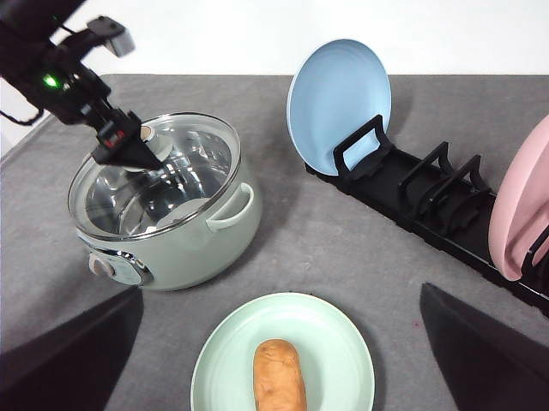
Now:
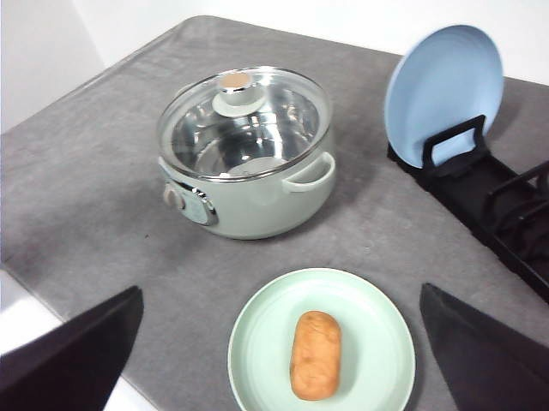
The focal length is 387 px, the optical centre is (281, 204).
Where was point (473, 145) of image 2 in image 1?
[378, 144]
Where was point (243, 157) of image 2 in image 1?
[168, 206]
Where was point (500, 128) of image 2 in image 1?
[399, 121]
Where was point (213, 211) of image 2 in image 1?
[145, 269]
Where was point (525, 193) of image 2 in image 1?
[431, 175]
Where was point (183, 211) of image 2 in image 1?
[114, 277]
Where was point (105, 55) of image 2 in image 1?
[9, 134]
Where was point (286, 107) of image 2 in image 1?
[196, 148]
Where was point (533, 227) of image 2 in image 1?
[447, 204]
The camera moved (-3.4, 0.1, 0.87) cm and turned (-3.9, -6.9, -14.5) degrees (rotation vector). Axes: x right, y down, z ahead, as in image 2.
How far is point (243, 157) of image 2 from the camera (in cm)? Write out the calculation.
In image 1: (168, 206)
Lens distortion: small
With the camera's turn undone = (168, 206) rotated by (3.9, 6.9, 14.5) degrees = (223, 158)
Parallax in x = 223 - 243 = -20 px
Pixels from centre = 223 - 281 = -58 px
Depth = (focal length * move right - pixels from centre * move ahead) / parallax = (387 * (-3.4) - (-58) * 0.87) / (-20) = (-1315.8 - (-50.46)) / (-20) = -1265.34 / (-20) = 63.3 cm
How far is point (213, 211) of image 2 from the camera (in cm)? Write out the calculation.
In image 1: (145, 269)
Lens distortion: small
With the camera's turn undone = (145, 269) rotated by (3.9, 6.9, 14.5) degrees = (188, 212)
Parallax in x = 188 - 213 = -25 px
Pixels from centre = 188 - 281 = -93 px
Depth = (focal length * move right - pixels from centre * move ahead) / parallax = (387 * (-3.4) - (-93) * 0.87) / (-25) = (-1315.8 - (-80.91)) / (-25) = -1234.89 / (-25) = 49.4 cm
